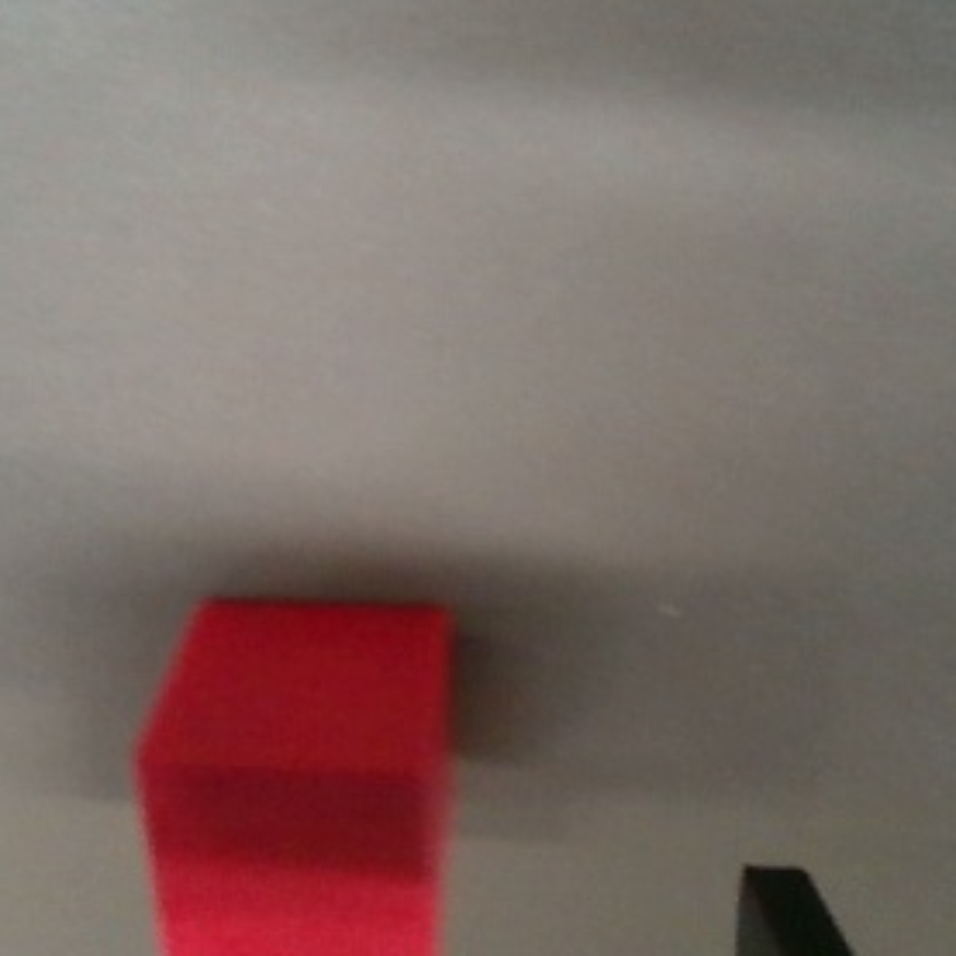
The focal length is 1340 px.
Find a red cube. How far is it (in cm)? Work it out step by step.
Position in the image: (288, 761)
Endpoints: (139, 786), (446, 795)
Apparent span = sqrt((446 - 139)^2 + (795 - 786)^2) = 307 px
True span ≈ 3.5 cm
Distance from the camera = focal length * true span / apparent span = 1340 * 3.5 / 307 = 15.3 cm
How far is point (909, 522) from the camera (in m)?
0.165
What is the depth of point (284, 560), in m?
0.176
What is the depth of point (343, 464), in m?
0.169
